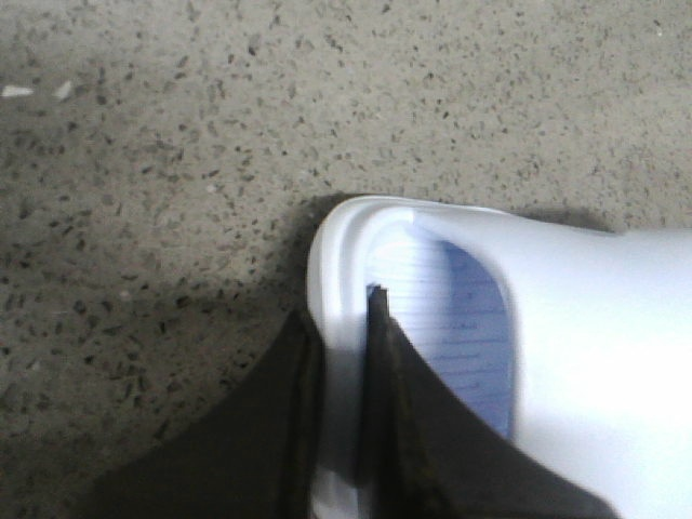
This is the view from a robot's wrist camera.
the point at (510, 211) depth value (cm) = 17.4
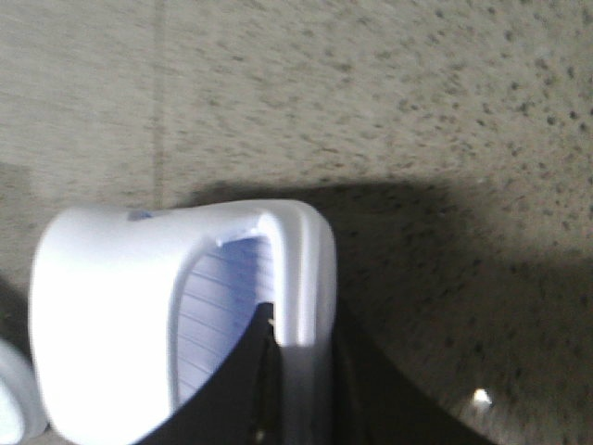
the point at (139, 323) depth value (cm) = 13.9
